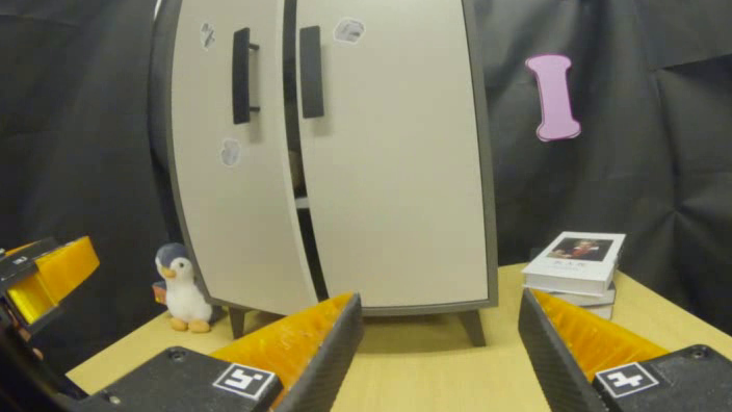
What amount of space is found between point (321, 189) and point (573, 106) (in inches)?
32.96

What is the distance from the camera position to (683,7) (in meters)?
0.455

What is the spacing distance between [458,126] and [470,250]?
196mm

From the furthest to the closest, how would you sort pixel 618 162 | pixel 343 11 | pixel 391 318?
pixel 618 162 > pixel 391 318 > pixel 343 11

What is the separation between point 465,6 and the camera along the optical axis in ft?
1.215

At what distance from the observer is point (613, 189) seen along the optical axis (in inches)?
33.10

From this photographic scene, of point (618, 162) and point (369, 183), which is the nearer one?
point (369, 183)

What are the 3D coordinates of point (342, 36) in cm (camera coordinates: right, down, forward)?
(-4.2, -25.8, 40.2)

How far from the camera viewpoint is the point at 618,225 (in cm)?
85.6

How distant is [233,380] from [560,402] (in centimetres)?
10.2

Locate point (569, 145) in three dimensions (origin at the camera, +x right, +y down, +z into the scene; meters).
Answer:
(0.612, -0.199, 0.856)

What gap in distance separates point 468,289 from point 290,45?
0.474 m

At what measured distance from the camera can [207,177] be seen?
474 mm

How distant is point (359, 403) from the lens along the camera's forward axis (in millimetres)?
402

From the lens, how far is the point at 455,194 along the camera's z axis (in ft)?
1.425

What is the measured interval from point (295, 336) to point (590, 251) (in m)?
0.721

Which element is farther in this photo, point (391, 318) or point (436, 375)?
point (391, 318)

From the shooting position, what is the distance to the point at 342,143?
437 mm

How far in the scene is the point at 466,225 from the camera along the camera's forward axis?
441 millimetres

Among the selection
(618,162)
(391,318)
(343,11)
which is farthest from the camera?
(618,162)

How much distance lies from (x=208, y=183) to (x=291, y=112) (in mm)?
182

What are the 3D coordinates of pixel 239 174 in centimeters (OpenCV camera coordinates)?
(-18.1, -4.5, 44.7)
